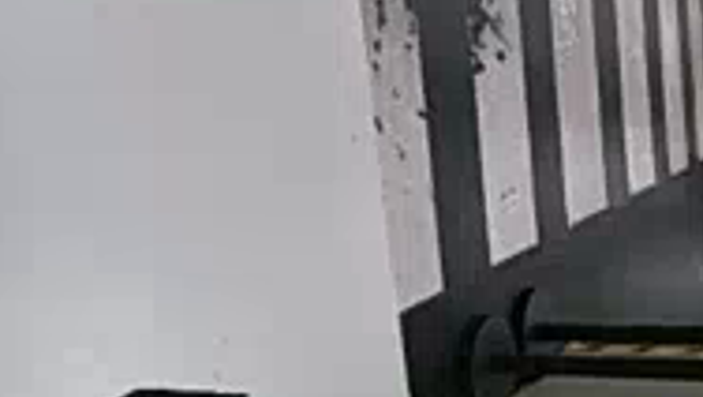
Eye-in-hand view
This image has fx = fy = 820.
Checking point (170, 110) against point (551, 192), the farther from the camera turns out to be point (551, 192).
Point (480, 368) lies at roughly 2.43 m from the camera.
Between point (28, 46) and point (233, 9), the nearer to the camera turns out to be point (28, 46).
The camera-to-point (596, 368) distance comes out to 2.28 m.
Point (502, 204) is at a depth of 2.69 m.
